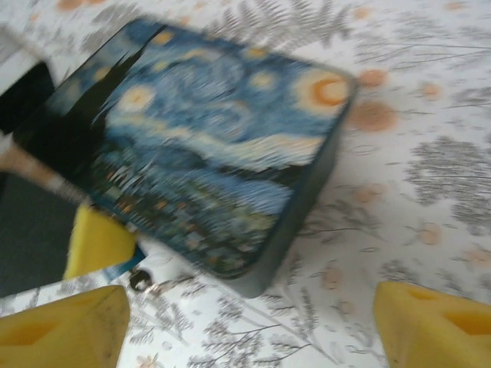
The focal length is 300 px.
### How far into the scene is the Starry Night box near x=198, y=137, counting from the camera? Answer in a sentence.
The depth is 0.159 m.

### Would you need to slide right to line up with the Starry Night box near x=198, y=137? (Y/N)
N

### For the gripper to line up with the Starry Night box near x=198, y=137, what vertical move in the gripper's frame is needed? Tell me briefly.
0.027 m up in the wrist view.

